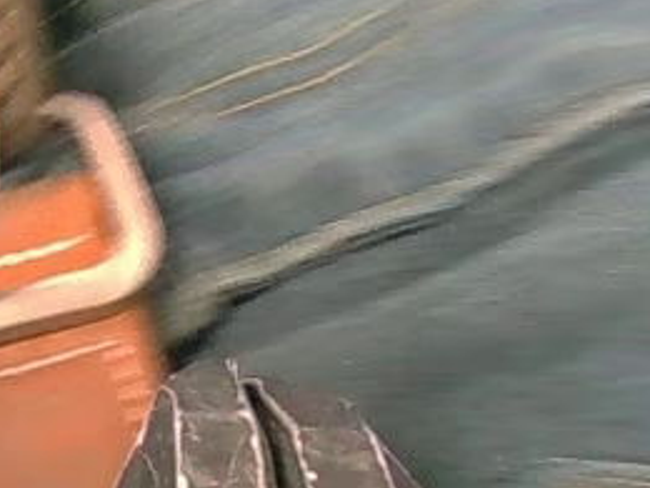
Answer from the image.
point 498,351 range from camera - 121mm.
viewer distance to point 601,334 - 122mm.
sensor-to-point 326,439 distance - 77mm.
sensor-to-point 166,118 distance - 145mm.
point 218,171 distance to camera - 137mm.
